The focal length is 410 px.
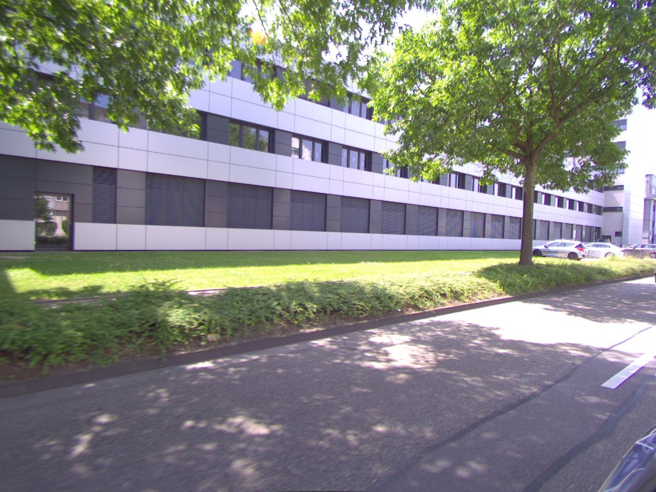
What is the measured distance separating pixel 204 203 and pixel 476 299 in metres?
14.1

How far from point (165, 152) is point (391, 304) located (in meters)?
14.3

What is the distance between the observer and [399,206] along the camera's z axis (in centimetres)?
2963

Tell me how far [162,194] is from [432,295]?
46.1 feet

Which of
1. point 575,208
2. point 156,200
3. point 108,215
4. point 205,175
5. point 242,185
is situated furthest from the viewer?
point 575,208

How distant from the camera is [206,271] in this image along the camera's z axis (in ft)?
38.9

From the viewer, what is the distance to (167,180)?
18.4 metres

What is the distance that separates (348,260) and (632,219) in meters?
63.6

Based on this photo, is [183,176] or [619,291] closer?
[619,291]

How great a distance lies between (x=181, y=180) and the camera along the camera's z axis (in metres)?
18.8

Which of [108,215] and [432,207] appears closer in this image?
[108,215]

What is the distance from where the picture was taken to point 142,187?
17.6 m

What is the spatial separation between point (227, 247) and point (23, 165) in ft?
28.7

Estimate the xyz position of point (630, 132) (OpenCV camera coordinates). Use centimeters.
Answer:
(4627, -1669, 6281)

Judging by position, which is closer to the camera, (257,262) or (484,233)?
(257,262)

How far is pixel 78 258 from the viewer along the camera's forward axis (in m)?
13.7

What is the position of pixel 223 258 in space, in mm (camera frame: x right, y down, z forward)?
(-4060, 463, 15725)

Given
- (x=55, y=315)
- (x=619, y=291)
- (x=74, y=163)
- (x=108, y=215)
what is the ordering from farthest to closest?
(x=108, y=215)
(x=74, y=163)
(x=619, y=291)
(x=55, y=315)

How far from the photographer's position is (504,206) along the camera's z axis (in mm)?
39980

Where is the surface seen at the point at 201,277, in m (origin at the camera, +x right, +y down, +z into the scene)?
(-3.39, 0.82, 10.92)

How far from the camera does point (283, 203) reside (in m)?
22.6

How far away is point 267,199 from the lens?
72.2 ft

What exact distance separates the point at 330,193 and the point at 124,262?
1416 cm
